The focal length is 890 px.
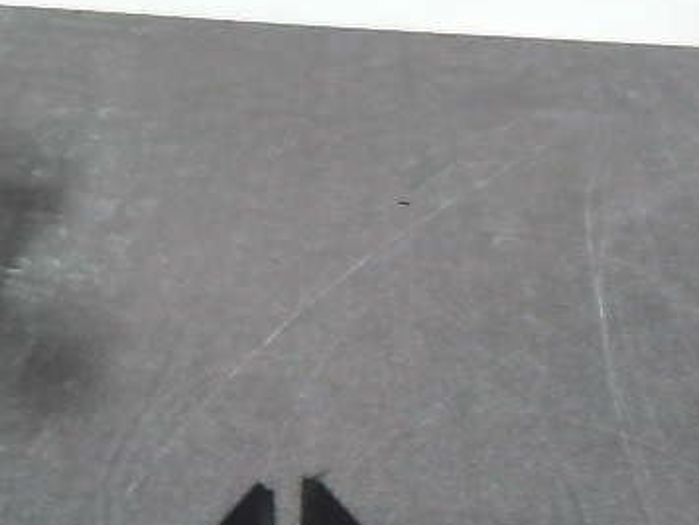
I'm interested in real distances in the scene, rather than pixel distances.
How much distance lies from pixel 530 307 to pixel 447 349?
2.06 inches

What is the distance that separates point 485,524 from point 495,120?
0.339 meters

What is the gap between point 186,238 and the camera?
409mm

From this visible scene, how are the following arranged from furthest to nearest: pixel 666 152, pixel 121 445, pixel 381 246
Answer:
pixel 666 152 → pixel 381 246 → pixel 121 445

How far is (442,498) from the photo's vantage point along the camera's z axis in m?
0.287

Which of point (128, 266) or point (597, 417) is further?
point (128, 266)

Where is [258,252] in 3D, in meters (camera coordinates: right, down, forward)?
(-0.042, -0.005, 0.406)

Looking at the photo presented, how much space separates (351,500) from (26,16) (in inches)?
20.60

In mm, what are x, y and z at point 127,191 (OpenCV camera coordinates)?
(-112, -36, 443)

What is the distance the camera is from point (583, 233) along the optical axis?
454 mm

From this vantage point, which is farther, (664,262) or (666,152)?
(666,152)

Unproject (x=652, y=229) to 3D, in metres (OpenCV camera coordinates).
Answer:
(0.152, -0.017, 0.463)

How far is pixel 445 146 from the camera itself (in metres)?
0.528

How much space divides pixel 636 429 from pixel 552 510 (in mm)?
58

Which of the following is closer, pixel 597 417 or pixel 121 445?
pixel 121 445

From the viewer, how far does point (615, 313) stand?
39.2cm

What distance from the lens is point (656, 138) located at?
22.45 inches

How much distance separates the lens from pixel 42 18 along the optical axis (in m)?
0.662

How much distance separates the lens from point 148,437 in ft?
0.968

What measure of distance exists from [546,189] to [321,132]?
0.440 feet

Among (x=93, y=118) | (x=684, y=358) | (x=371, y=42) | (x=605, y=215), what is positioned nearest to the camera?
(x=684, y=358)

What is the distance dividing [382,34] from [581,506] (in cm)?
48.8

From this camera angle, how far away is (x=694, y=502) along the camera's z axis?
0.298 meters
